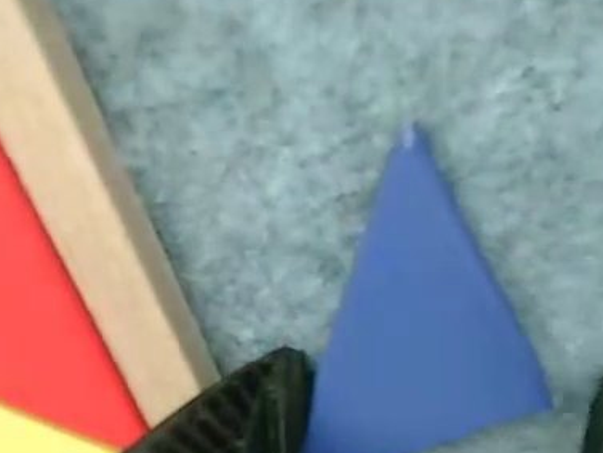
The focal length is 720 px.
Query: Estimate the camera's range to the dark blue triangle at <421, 322>. (in m) Tell me briefly.
Result: Roughly 0.102 m from the viewpoint.
Query: Determine the distance from the dark blue triangle at <421, 322> to the surface at <53, 394>. (in m) Tell me briefly.
Result: About 0.054 m apart.
Query: How far is the surface at <247, 252> from me, looking through this camera? (in m) Tell me briefly.
Result: Roughly 0.105 m.
Query: please estimate depth for the surface at <160, 316>
(in m) Answer in a sentence.
Result: That's 0.100 m.
